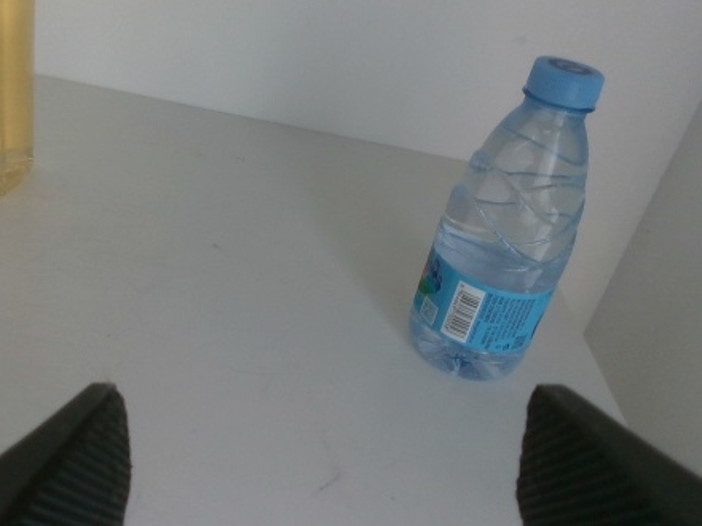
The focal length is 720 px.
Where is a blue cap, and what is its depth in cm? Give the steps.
Pixel: (567, 82)
Opposite edges: (530, 73), (599, 93)
Span in pixels = sqrt((599 - 530)^2 + (93 - 73)^2) = 72 px
True span ≈ 3.1 cm
Distance from the camera = focal length * true span / span in pixels = 720 * 3.1 / 72 = 31.0 cm
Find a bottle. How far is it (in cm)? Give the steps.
Pixel: (509, 222)
Opposite edges: (451, 371), (575, 62)
Span in pixels = sqrt((575 - 451)^2 + (371 - 62)^2) = 333 px
True span ≈ 17.0 cm
Distance from the camera = focal length * true span / span in pixels = 720 * 17.0 / 333 = 36.8 cm
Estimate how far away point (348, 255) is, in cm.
48.2
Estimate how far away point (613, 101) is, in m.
0.62
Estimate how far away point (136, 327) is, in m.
0.38
